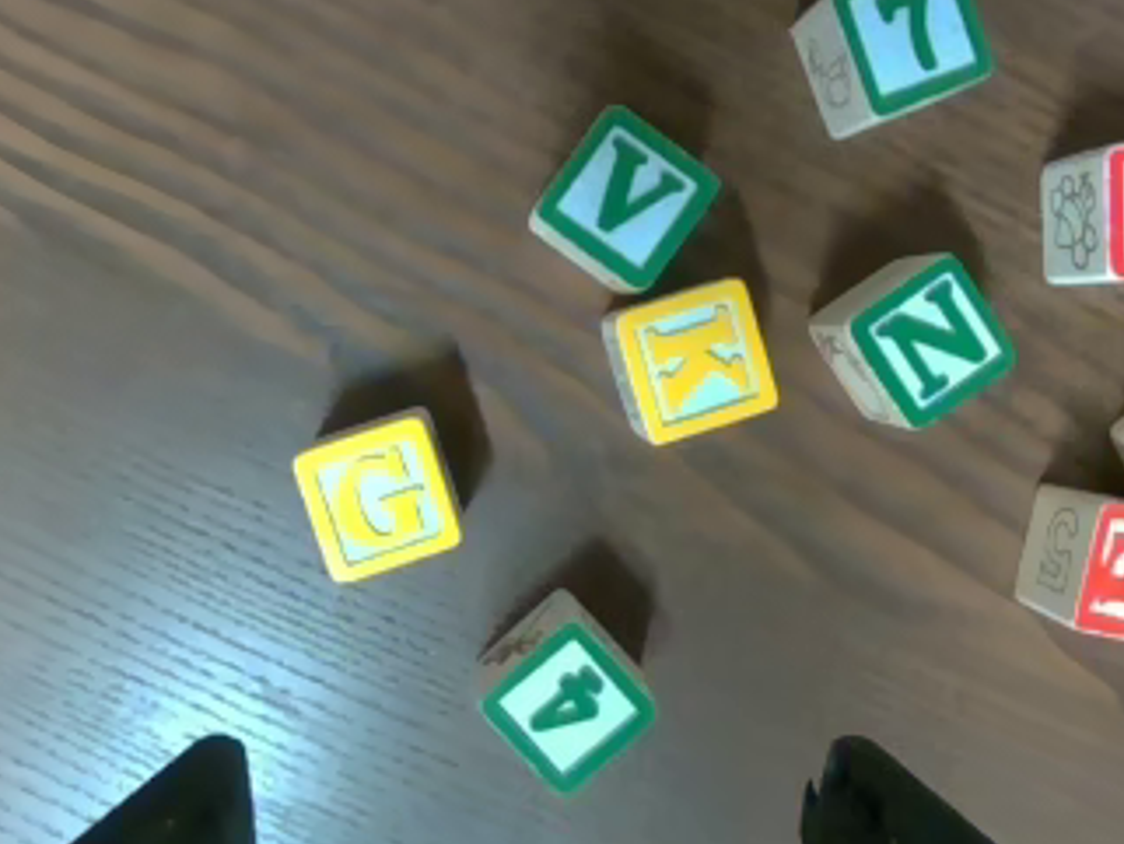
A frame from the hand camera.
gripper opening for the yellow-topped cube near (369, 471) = 1.2 inches
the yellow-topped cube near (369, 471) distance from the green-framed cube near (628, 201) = 3.2 inches
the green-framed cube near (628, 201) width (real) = 1.2 inches
